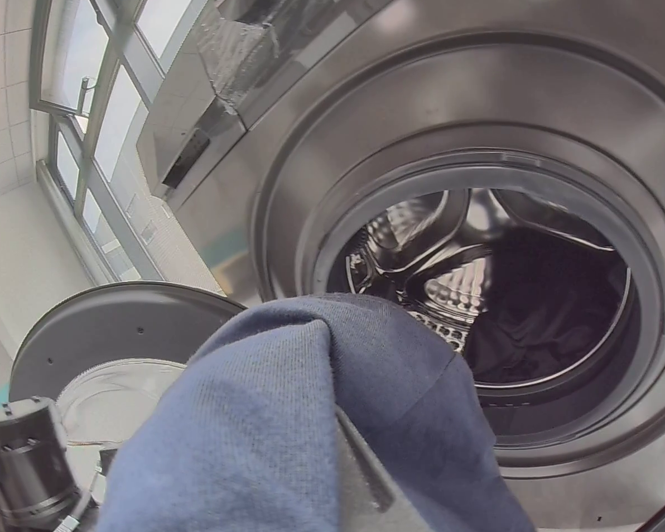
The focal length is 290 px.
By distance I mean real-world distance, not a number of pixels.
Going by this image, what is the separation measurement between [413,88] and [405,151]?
4.2 cm

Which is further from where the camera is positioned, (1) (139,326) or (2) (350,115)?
(1) (139,326)

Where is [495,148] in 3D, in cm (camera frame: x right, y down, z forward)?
(10.1, -6.9, 15.9)

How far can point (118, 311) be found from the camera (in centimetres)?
26.6

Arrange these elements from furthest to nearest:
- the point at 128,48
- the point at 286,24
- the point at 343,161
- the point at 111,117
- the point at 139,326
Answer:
the point at 111,117
the point at 128,48
the point at 139,326
the point at 343,161
the point at 286,24

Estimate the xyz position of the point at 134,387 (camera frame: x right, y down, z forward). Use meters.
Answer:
(-0.216, 0.140, 0.266)

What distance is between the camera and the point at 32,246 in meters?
2.100

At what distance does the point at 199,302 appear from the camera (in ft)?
0.989

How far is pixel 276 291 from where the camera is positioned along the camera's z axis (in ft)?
1.117

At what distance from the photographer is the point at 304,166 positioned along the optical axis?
230mm

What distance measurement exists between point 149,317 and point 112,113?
6.654ft

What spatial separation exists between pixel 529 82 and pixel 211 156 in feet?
0.882

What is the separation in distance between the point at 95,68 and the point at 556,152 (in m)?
2.263

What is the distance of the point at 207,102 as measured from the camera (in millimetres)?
225

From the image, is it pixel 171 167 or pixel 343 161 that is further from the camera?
pixel 171 167

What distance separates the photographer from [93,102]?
4.563 feet

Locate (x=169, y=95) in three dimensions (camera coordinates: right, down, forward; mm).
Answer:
(-172, -185, 253)

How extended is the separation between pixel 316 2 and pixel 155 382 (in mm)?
375

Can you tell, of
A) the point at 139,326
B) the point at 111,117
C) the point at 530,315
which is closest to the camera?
the point at 139,326

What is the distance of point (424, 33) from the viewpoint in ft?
0.439

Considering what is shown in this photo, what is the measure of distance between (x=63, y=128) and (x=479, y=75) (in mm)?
3021

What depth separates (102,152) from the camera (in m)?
1.782

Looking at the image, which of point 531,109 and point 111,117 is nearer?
point 531,109
